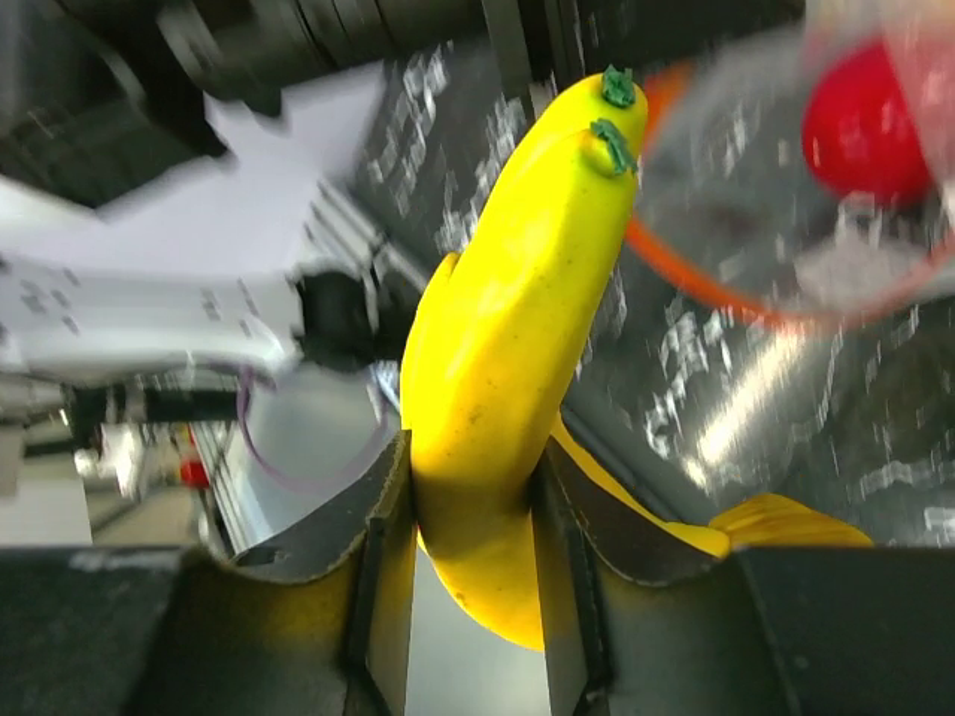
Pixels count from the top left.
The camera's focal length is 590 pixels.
[INFO] the red fruit at pixel (x=860, y=140) / the banana at pixel (x=509, y=306) distance: 259 mm
[INFO] max dimension of the red fruit at pixel (x=860, y=140): 68 mm
[INFO] the banana at pixel (x=509, y=306) camera range: 92 mm
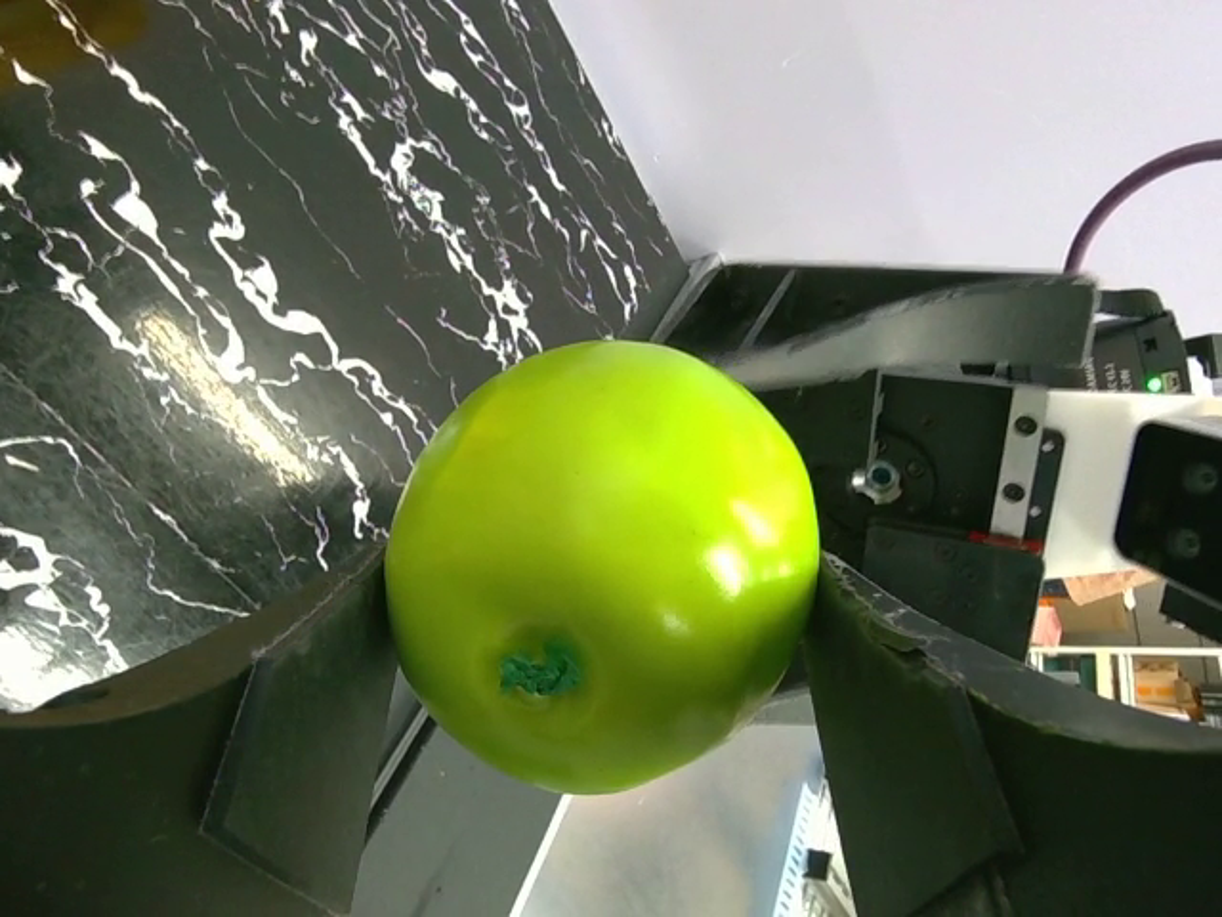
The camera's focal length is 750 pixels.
[INFO] the green round fruit camera range: 107 mm
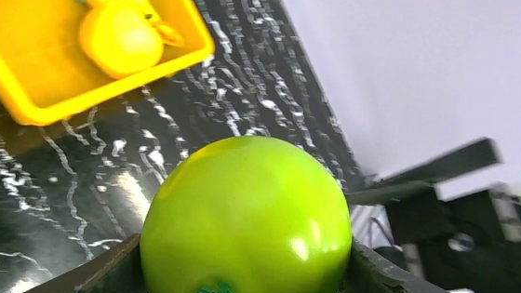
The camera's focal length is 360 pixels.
[INFO] the yellow fruit at pixel (x=121, y=41) camera range: 361 mm
